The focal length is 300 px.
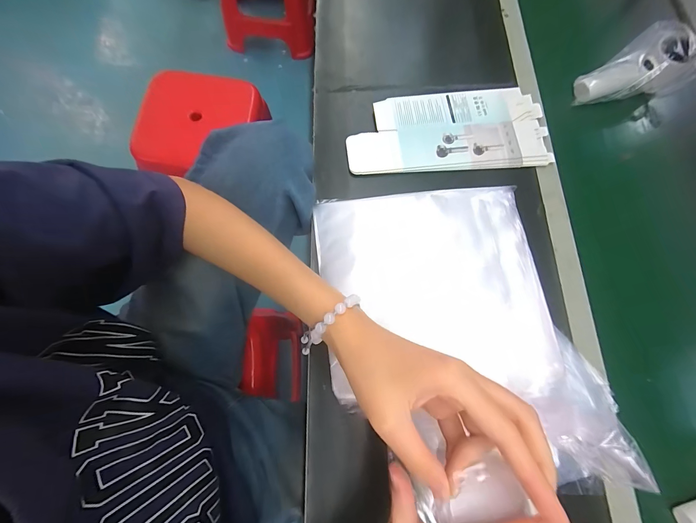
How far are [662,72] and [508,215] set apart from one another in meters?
0.316

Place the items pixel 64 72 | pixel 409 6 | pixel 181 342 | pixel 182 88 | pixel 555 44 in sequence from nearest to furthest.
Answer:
pixel 181 342, pixel 409 6, pixel 182 88, pixel 555 44, pixel 64 72

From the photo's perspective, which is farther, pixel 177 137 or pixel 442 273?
pixel 177 137

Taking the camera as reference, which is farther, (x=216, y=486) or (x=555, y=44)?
(x=555, y=44)

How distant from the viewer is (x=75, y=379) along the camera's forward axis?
20.8 cm

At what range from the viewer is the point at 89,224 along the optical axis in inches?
8.43

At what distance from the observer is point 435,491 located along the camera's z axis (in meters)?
0.180

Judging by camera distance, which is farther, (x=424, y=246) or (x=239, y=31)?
(x=239, y=31)

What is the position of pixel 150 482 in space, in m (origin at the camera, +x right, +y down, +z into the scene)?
(-0.172, 0.191, 0.261)

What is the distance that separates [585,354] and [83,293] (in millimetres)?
511

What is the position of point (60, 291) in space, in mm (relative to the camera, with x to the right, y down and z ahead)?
(-220, 23, 231)

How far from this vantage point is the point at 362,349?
209mm

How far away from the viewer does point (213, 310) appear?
0.385 m

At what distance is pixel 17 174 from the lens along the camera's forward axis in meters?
0.191

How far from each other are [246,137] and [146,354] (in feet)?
0.849

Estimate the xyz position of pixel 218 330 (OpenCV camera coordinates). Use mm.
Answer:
(-175, 93, 407)

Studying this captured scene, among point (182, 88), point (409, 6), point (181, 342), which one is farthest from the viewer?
point (182, 88)

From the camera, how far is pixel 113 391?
9.10 inches

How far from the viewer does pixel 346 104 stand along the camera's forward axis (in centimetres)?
44.5

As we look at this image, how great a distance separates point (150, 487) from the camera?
259 mm

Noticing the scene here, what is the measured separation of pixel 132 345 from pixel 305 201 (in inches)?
9.25

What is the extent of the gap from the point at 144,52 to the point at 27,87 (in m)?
0.567

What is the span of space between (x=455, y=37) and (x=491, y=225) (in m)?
0.395
